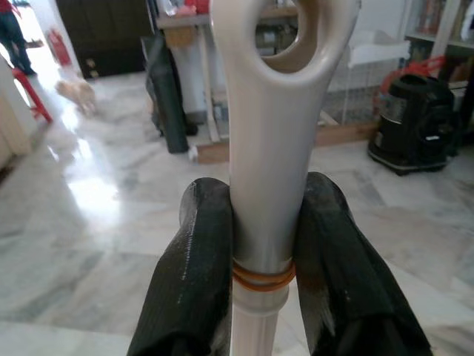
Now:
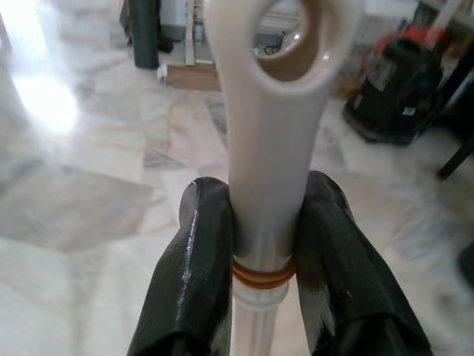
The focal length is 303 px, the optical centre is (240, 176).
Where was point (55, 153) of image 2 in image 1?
[113, 243]
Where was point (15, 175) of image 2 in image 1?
[82, 269]
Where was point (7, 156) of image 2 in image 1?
[74, 253]
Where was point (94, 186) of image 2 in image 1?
[150, 267]
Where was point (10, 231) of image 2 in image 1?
[84, 323]
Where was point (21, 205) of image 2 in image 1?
[90, 296]
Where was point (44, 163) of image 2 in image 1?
[105, 254]
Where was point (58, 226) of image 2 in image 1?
[124, 311]
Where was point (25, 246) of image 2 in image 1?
[98, 335]
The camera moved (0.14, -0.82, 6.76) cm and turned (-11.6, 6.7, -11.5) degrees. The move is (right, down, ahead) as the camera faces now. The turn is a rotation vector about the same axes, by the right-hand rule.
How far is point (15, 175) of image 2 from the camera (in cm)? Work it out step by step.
In image 1: (82, 269)
Lens distortion: small
Corrected for the turn = (82, 269) rotated by (11.6, -6.7, 11.5) degrees = (30, 172)
Shift in x = 30 - 15 = 15 px
Pixels from centre = 30 - 240 = -210 px
Depth = (focal length * move right - pixels from centre * move ahead) / shift = (303 * 0.14 - (-210) * 6.76) / 15 = (42.42 - (-1419.6)) / 15 = 1462.02 / 15 = 97.5 cm
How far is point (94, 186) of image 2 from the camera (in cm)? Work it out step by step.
In image 1: (150, 267)
Lens distortion: small
Corrected for the turn = (150, 267) rotated by (11.6, -6.7, 11.5) degrees = (103, 183)
Shift in x = 103 - 94 = 9 px, too small to triangulate
Depth: about 99.8 cm
